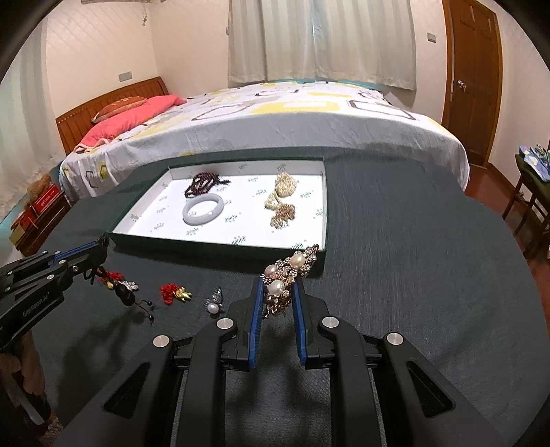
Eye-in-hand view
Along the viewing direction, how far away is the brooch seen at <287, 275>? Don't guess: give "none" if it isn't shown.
The camera is 0.12 m from the brooch seen at <287, 275>.

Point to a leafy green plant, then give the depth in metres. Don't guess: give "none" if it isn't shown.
none

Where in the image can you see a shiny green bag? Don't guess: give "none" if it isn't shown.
none

